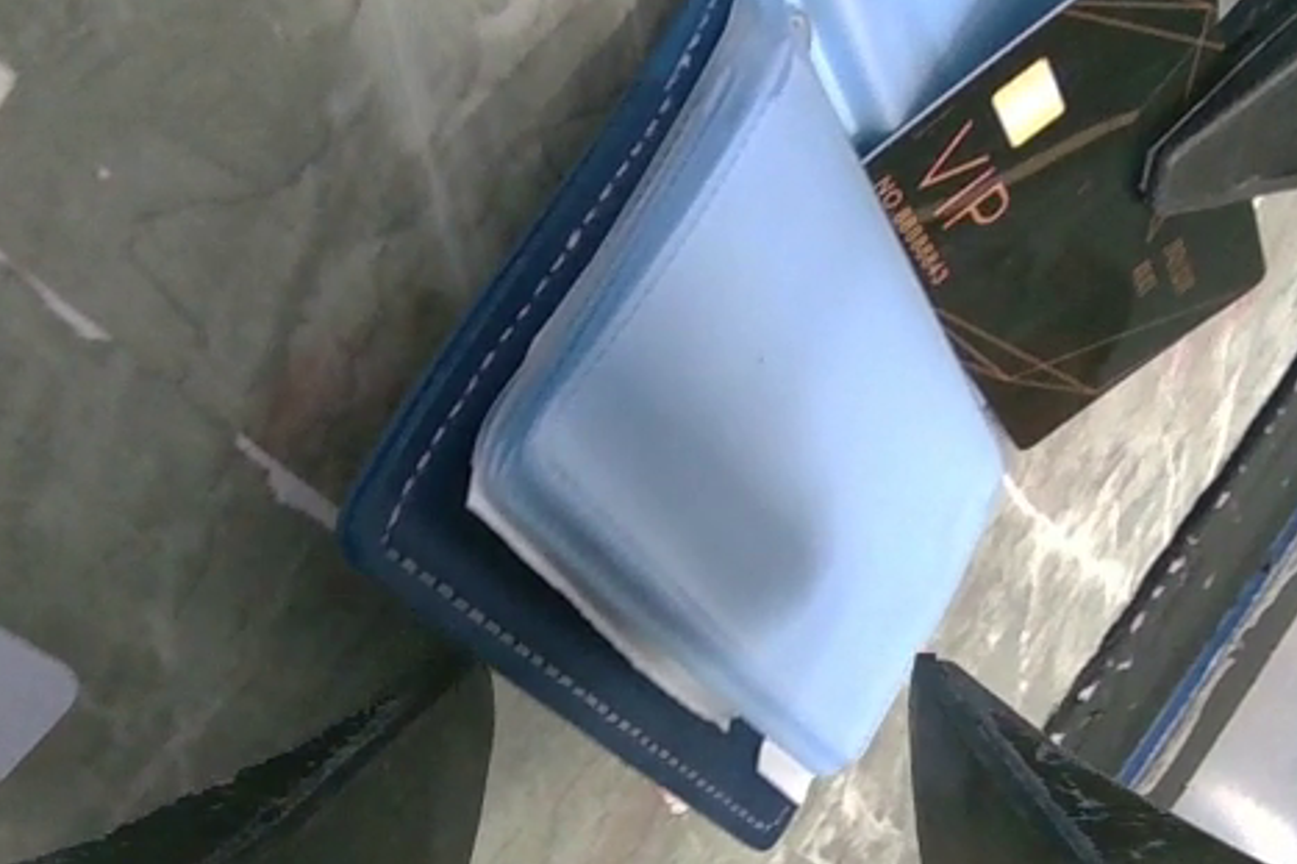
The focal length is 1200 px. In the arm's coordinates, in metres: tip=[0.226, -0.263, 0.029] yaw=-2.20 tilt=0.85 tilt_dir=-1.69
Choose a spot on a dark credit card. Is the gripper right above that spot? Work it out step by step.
Dark credit card: at (1053, 198)
Where the gripper would land: (692, 678)
Gap right in the picture: about 0.077 m
Gap up in the picture: about 0.046 m
Picture right, in the arm's axes = (cos(yaw), sin(yaw)) = (cos(-2.20), sin(-2.20)) = (-0.589, -0.808)
Picture up, in the arm's axes = (-sin(yaw), cos(yaw)) = (0.808, -0.589)
Move = gap right * picture right + gap up * picture up = 0.077 * (-0.589, -0.808) + 0.046 * (0.808, -0.589) = (-0.008, -0.089) m
Goal = tip + move = (0.226, -0.263) + (-0.008, -0.089) = (0.218, -0.352) m
Distance to move = sqrt((-0.008)^2 + (-0.089)^2) = 0.089 m
Lined up (within 0.02 m)? 0.089 >= 0.02, so no
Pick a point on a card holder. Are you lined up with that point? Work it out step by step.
Card holder: at (473, 529)
Where the gripper would land: (692, 678)
Gap right in the picture: about -0.027 m
Gap up in the picture: about 0.031 m
Picture right, in the arm's axes = (cos(yaw), sin(yaw)) = (cos(-2.20), sin(-2.20)) = (-0.589, -0.808)
Picture up, in the arm's axes = (-sin(yaw), cos(yaw)) = (0.808, -0.589)
Move = gap right * picture right + gap up * picture up = -0.027 * (-0.589, -0.808) + 0.031 * (0.808, -0.589) = (0.041, 0.004) m
Goal = tip + move = (0.226, -0.263) + (0.041, 0.004) = (0.267, -0.259) m
Distance to move = sqrt(0.041^2 + 0.004^2) = 0.041 m
Lined up (within 0.02 m)? 0.041 >= 0.02, so no
